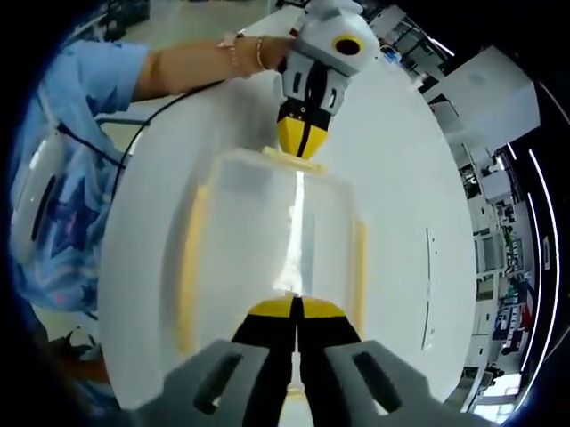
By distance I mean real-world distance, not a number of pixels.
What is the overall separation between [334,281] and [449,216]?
52.4 cm

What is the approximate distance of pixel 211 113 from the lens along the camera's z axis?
0.729ft

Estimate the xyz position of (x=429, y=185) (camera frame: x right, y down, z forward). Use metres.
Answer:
(0.394, -0.090, 0.444)

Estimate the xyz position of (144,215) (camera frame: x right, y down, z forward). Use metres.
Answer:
(-0.166, 0.000, 0.156)

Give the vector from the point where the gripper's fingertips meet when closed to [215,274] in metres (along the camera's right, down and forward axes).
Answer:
(-0.093, 0.005, 0.047)

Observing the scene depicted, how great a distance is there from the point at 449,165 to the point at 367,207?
737 mm

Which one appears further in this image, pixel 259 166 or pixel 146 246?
pixel 259 166

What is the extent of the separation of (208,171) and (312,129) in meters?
0.127

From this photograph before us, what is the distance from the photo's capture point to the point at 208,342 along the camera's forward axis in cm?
14.7

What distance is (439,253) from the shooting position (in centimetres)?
37.4

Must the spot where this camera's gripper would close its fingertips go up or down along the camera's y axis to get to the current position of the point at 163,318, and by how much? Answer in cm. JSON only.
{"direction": "down", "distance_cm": 5.1}

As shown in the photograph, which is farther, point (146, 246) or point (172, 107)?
point (172, 107)

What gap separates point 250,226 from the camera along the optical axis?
20.4 centimetres

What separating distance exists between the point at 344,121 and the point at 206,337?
41.8cm

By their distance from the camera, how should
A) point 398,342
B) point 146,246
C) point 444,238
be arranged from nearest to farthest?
1. point 146,246
2. point 398,342
3. point 444,238

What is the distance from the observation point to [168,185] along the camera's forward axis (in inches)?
6.95

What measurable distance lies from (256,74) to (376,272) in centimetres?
41.8

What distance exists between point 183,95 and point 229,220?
21.8cm

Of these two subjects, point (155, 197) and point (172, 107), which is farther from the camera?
point (172, 107)

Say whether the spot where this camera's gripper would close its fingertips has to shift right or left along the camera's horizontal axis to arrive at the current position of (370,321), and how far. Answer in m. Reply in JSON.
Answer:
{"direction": "right", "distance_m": 0.100}

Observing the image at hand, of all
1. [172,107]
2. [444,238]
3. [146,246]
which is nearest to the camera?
[146,246]

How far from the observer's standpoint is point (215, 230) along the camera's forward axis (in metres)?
0.186

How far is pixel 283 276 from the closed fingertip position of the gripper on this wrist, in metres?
0.081

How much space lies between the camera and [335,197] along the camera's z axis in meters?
0.267

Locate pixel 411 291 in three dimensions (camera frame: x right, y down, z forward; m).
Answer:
(0.225, 0.146, 0.292)

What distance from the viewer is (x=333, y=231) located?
0.813 ft

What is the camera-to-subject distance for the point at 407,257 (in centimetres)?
30.7
